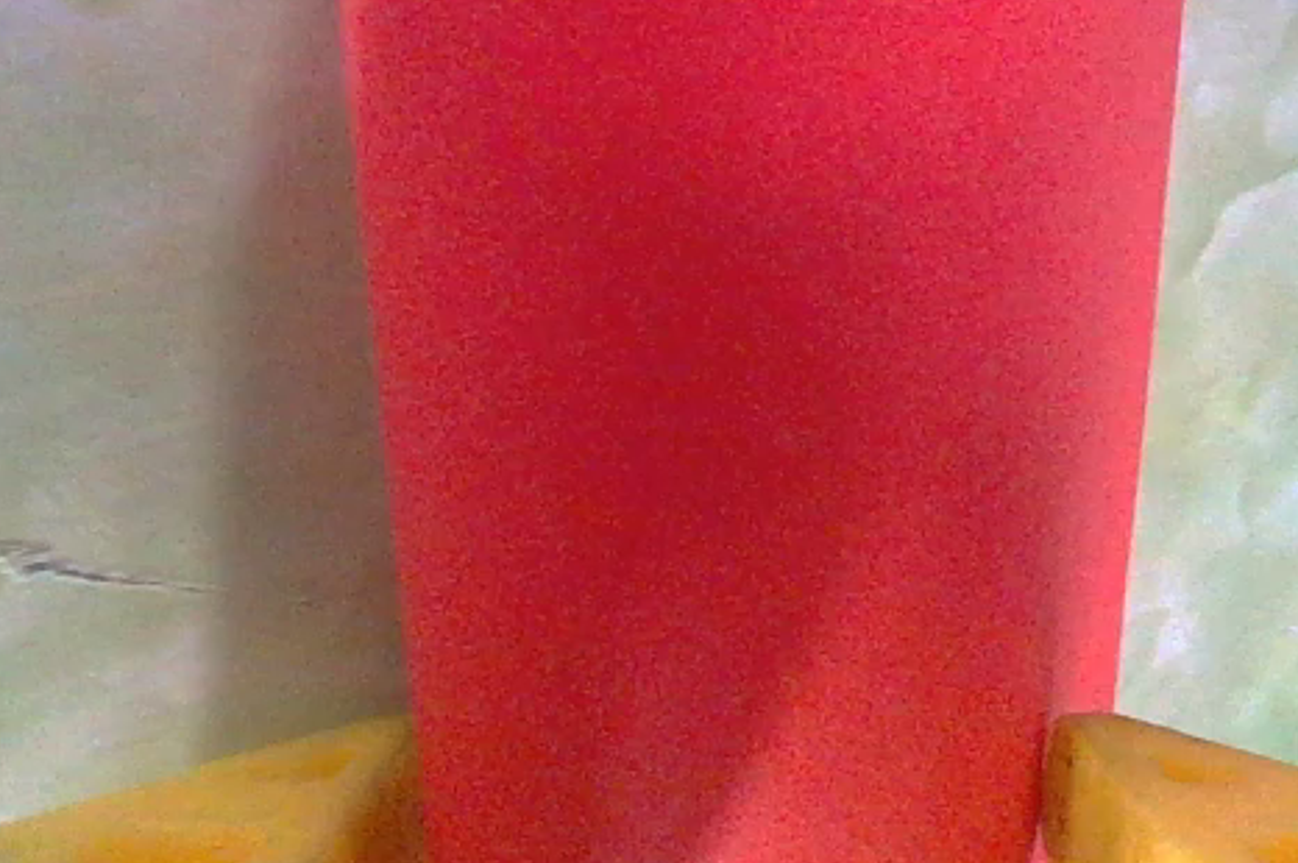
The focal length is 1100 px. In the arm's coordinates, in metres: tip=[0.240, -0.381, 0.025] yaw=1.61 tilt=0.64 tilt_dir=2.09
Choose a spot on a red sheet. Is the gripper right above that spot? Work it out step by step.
Red sheet: at (764, 9)
Spot straight below the gripper: (748, 700)
Offset right in the picture ≈ -0.008 m
Offset up in the picture ≈ 0.055 m
Picture right, in the arm's axes = (cos(yaw), sin(yaw)) = (cos(1.61), sin(1.61)) = (-0.039, 0.999)
Picture up, in the arm's axes = (-sin(yaw), cos(yaw)) = (-0.999, -0.039)
Move = offset right × picture right + offset up × picture up = -0.008 × (-0.039, 0.999) + 0.055 × (-0.999, -0.039) = (-0.055, -0.010) m
Goal = tip + move = (0.240, -0.381) + (-0.055, -0.010) = (0.185, -0.391) m
Length of the move = √((-0.055)² + (-0.010)²) = 0.056 m
Lined up (within 0.02 m)? 0.056 ≥ 0.02, so no
